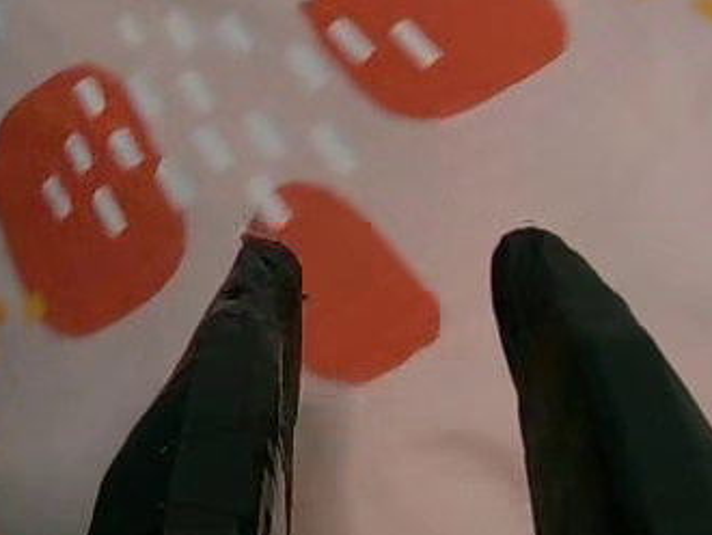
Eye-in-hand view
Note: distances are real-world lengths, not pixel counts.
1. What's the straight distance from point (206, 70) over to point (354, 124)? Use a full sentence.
A string stretched from point (206, 70) to point (354, 124) would measure 47 mm.
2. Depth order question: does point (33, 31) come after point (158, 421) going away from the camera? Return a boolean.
true
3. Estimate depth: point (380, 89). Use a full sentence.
Point (380, 89) appears at a camera distance of 221 mm.
